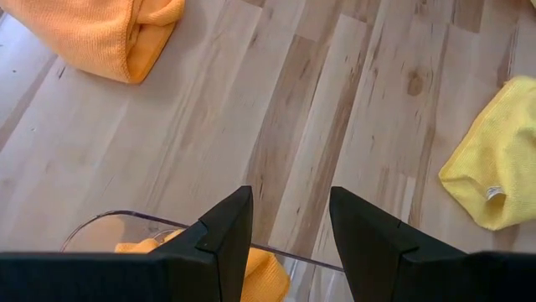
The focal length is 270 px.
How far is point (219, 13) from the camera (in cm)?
30.9
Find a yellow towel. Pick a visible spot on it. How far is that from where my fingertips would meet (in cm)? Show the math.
Where the fingertips would meet: pixel (295, 201), depth ≈ 11.0 cm
Yellow towel: pixel (494, 168), depth ≈ 28.0 cm
Ahead = object depth - fingertip depth = 28.0 - 11.0 = 17.0 cm
Right of the fingertips ≈ 22.4 cm
Down from the fingertips ≈ -0.4 cm
Distance = sqrt(ahead^2 + right^2 + down^2) = sqrt(17.0^2 + 22.4^2 + (-0.4)^2) = 28.1 cm
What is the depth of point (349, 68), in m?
0.312
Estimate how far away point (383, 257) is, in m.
0.066
